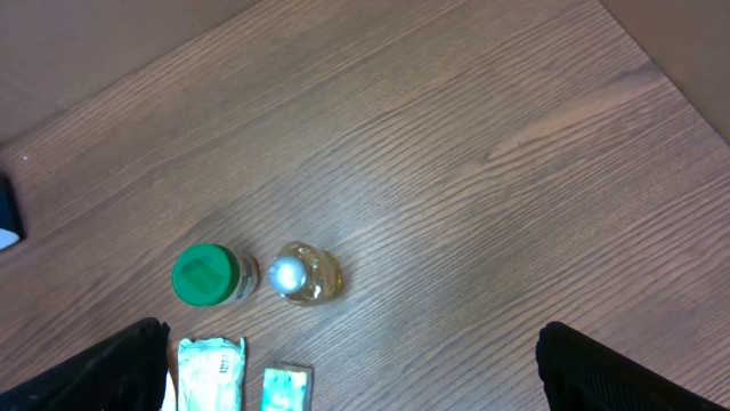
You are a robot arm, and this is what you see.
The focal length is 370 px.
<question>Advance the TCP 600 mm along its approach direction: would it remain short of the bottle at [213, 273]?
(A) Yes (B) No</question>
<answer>B</answer>
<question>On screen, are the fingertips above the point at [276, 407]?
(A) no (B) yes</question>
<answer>B</answer>
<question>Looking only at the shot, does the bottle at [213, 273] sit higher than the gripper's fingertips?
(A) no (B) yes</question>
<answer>B</answer>
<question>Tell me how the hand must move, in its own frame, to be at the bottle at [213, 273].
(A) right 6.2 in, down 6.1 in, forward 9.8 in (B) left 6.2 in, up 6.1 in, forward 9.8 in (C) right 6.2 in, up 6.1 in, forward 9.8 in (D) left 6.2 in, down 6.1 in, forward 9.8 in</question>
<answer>D</answer>
